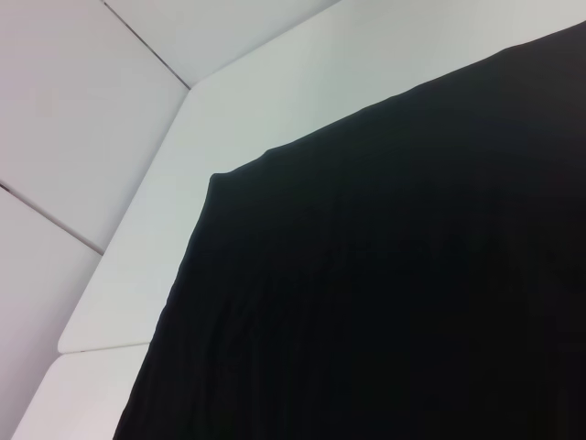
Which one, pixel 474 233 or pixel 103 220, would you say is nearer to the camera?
pixel 474 233

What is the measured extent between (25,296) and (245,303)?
0.410 meters

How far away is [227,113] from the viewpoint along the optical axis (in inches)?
35.86

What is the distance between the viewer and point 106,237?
91.3cm

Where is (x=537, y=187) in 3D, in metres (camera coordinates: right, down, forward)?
(0.183, -0.026, 0.428)

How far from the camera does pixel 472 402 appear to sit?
359 millimetres

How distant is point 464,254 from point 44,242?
0.648m

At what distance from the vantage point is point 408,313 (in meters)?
0.432

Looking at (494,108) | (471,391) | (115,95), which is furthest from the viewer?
(115,95)

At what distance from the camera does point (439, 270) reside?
439mm

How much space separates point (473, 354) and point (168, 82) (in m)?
0.848

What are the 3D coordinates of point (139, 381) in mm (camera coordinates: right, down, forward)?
(-172, 173, 605)

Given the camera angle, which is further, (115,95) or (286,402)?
(115,95)

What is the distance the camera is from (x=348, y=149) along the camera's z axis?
623mm

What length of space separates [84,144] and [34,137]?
80mm

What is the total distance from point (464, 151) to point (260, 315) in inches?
9.74

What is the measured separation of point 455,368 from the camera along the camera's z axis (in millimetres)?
380

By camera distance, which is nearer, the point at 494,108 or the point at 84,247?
the point at 494,108

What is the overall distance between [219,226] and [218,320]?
15.5 centimetres

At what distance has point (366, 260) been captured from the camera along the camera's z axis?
498mm

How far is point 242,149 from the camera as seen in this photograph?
79.7cm

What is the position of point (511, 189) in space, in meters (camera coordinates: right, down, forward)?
(0.168, -0.026, 0.442)

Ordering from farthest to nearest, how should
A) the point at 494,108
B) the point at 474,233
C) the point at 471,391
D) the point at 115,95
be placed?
the point at 115,95 → the point at 494,108 → the point at 474,233 → the point at 471,391
